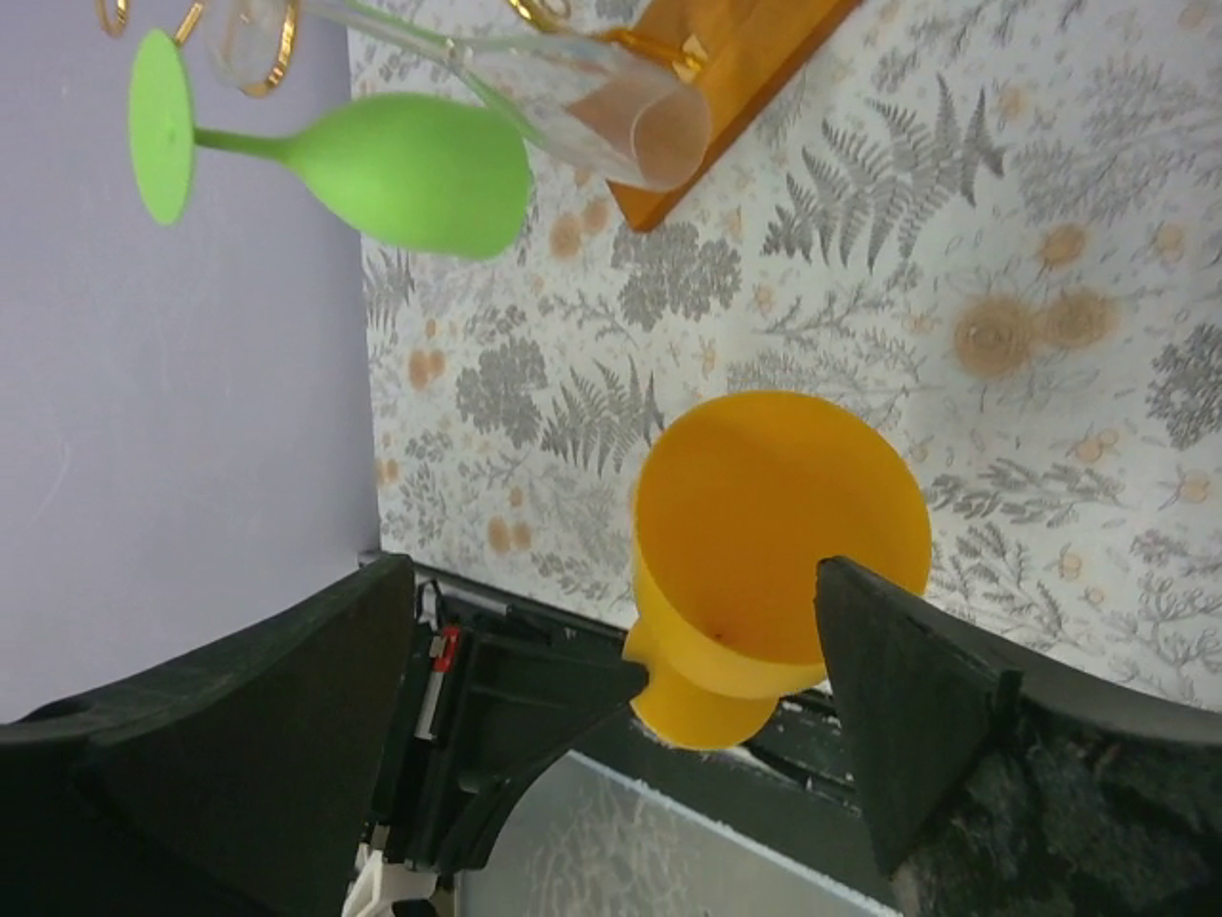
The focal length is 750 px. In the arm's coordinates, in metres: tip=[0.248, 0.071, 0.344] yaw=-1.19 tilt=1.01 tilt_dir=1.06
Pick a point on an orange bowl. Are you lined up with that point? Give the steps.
Orange bowl: pixel (783, 507)
Spot straight below the gripper: (863, 493)
Offset right in the image ≈ -0.022 m
Offset up in the image ≈ -0.005 m
Image right, in the arm's axes = (cos(yaw), sin(yaw)) = (cos(-1.19), sin(-1.19)) = (0.372, -0.928)
Image up, in the arm's axes = (-sin(yaw), cos(yaw)) = (0.928, 0.372)
Move = offset right × image right + offset up × image up = -0.022 × (0.372, -0.928) + (-0.005) × (0.928, 0.372) = (-0.013, 0.019) m
Target = tip + move = (0.248, 0.071) + (-0.013, 0.019) = (0.235, 0.090) m
Length of the move = √((-0.013)² + 0.019²) = 0.023 m
Lined up (within 0.02 m)? 0.023 ≥ 0.02, so no
